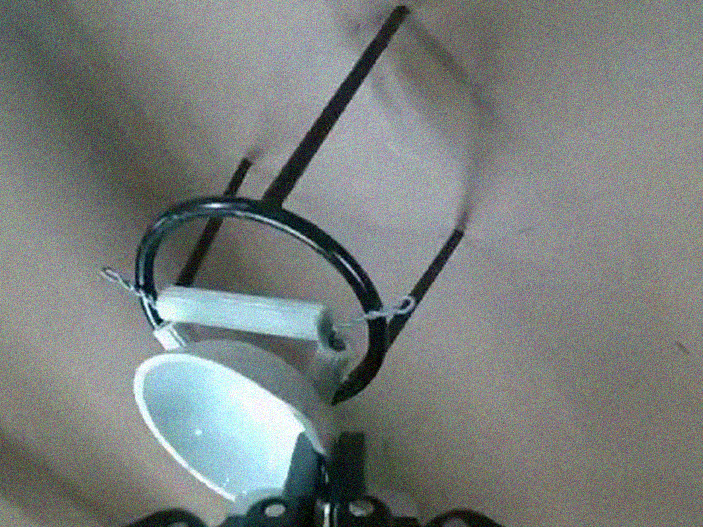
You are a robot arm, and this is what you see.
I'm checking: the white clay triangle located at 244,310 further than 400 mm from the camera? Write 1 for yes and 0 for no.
0
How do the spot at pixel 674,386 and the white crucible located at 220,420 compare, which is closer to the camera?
The white crucible located at 220,420.
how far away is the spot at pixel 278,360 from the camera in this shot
147 mm.
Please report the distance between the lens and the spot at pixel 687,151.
228 mm.
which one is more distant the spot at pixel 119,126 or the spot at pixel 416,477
The spot at pixel 416,477.
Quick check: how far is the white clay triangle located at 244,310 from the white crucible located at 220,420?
37 mm.
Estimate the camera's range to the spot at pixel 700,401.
301 mm.
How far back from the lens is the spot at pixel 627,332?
288 mm.
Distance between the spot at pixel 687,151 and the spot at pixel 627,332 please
101 mm.
